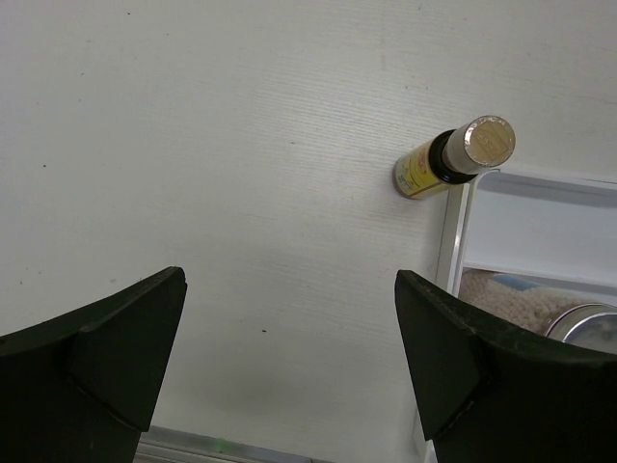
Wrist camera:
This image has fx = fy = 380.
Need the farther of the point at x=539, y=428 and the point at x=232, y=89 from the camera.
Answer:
the point at x=232, y=89
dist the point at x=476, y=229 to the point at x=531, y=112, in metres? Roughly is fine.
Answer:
roughly 0.12m
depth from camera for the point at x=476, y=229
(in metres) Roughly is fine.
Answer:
roughly 0.34m
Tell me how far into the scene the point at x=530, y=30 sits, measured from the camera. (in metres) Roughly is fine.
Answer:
roughly 0.34m
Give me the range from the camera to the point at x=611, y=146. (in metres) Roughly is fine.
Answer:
roughly 0.34m
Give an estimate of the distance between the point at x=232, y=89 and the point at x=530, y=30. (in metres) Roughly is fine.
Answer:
roughly 0.28m
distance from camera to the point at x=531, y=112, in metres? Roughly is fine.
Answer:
roughly 0.34m
